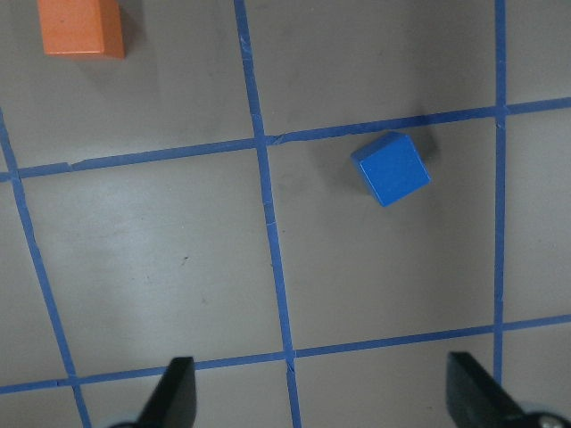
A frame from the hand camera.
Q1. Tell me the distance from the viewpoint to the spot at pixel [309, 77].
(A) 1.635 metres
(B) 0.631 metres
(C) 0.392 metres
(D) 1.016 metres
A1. C

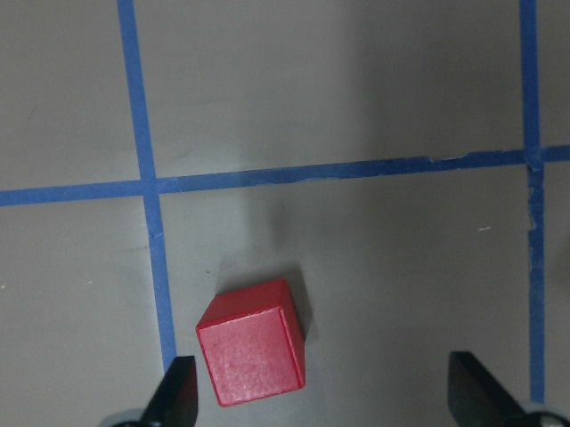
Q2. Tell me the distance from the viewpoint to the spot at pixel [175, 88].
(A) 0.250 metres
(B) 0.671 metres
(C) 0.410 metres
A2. A

